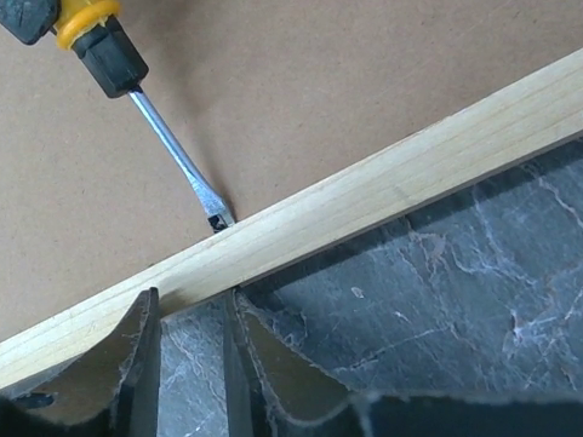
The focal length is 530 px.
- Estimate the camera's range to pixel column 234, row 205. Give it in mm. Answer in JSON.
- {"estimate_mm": 149}
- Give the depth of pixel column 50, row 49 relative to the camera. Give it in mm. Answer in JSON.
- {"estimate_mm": 171}
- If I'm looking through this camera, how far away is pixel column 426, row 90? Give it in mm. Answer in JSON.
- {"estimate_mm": 133}
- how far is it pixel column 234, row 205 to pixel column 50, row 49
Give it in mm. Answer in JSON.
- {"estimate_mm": 89}
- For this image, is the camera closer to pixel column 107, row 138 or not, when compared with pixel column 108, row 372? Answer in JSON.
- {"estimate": false}
